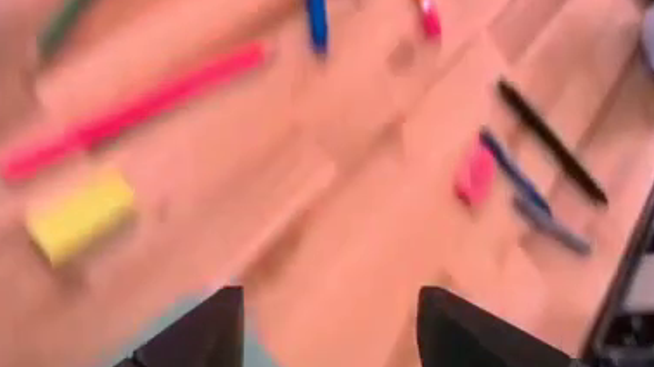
Operator: If the gripper moved right, as seen from its wrist camera, would that carry it toward the pink eraser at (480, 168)?
A. no
B. yes
Robot: B
Operator: Which way should the camera pan to bring the pink eraser to the centre of the view, right or left?
A. left
B. right
Robot: B
